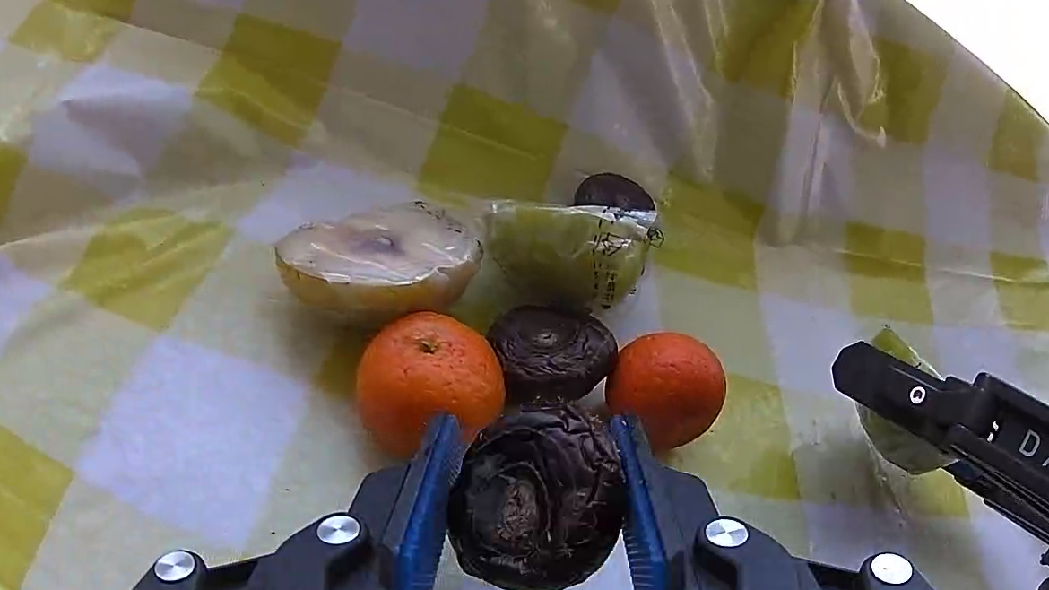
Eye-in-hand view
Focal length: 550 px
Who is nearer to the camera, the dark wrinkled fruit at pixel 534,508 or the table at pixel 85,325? the dark wrinkled fruit
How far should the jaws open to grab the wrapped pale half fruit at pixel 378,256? 2.4 inches
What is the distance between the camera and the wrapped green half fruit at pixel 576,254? 6.8 inches
